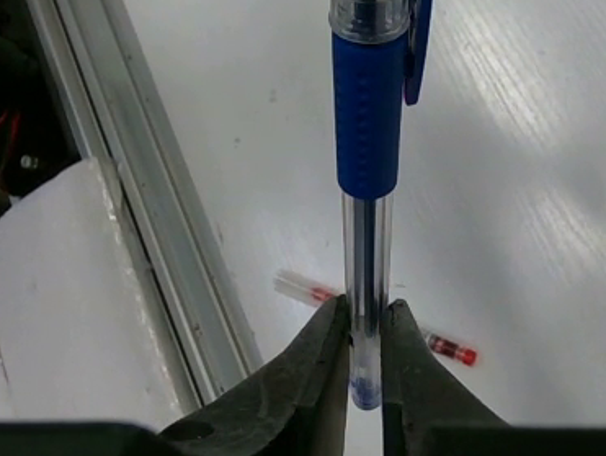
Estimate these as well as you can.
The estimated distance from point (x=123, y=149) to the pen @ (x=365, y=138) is 0.442 m.
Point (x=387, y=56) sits 0.091 m from the camera.
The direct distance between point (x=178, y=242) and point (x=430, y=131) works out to 0.199 m.
